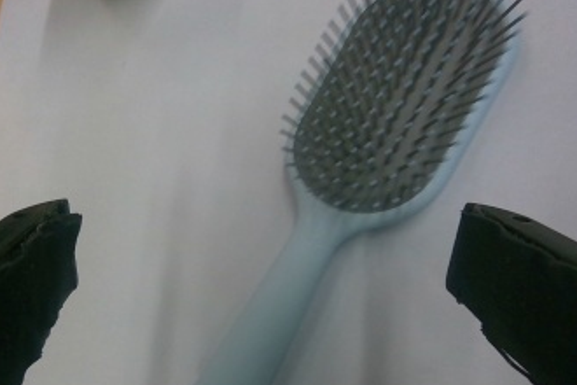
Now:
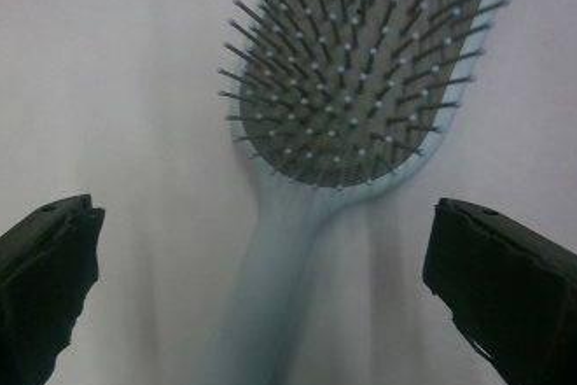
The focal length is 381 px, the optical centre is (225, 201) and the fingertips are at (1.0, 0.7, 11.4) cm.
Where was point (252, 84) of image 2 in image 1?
[304, 129]
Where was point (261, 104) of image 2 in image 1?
[308, 141]
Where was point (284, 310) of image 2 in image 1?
[297, 315]
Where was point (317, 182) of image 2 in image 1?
[341, 206]
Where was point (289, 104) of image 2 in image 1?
[327, 144]
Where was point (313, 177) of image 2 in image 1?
[339, 201]
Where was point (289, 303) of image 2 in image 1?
[303, 309]
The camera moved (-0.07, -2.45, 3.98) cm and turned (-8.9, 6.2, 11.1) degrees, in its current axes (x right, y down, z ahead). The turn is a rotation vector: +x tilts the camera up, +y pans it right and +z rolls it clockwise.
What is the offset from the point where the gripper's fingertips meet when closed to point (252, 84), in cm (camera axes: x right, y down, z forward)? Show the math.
Same point in image 1: (304, 129)
Lens distortion: small
With the camera's turn undone = (304, 129) rotated by (8.9, -6.2, -11.1) degrees = (243, 57)
Disparity in y = 57 − 84 = -27 px
Pixels from centre = 57 − 201 = -144 px
Depth = (focal length × move down − pixels from centre × move ahead) / disparity = (381 × (-2.45) − (-144) × 3.98) / (-27) = (-933.45 − (-573.12)) / (-27) = -360.33 / (-27) = 13.3 cm
Right of the camera = (x − centre x) × depth / focal length = (252 − 225) × 13.3 / 381 = 0.9 cm
Down from the camera = (y − centre y) × depth / focal length = (84 − 201) × 13.3 / 381 = -4.1 cm
Offset = (right, down, depth) − fingertips = (0.9, -4.1, 13.3) − (1.0, 0.7, 11.4) = (-0.1, -4.8, 1.9) cm
Would closing now pinch that exact spot? no
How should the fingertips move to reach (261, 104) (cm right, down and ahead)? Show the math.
Same point in image 1: (308, 141)
Lens distortion: small
With the camera's turn undone = (308, 141) rotated by (8.9, -6.2, -11.1) degrees = (249, 69)
Disparity in y = 69 − 104 = -35 px
Pixels from centre = 69 − 201 = -132 px
Depth = (focal length × move down − pixels from centre × move ahead) / disparity = (381 × (-2.45) − (-132) × 3.98) / (-35) = (-933.45 − (-525.36)) / (-35) = -408.09 / (-35) = 11.7 cm
Right of the camera = (x − centre x) × depth / focal length = (261 − 225) × 11.7 / 381 = 1.1 cm
Down from the camera = (y − centre y) × depth / focal length = (104 − 201) × 11.7 / 381 = -3.0 cm
Offset = (right, down, depth) − fingertips = (1.1, -3.0, 11.7) − (1.0, 0.7, 11.4) = (0.1, -3.7, 0.3) cm
Would closing now pinch that exact spot? no
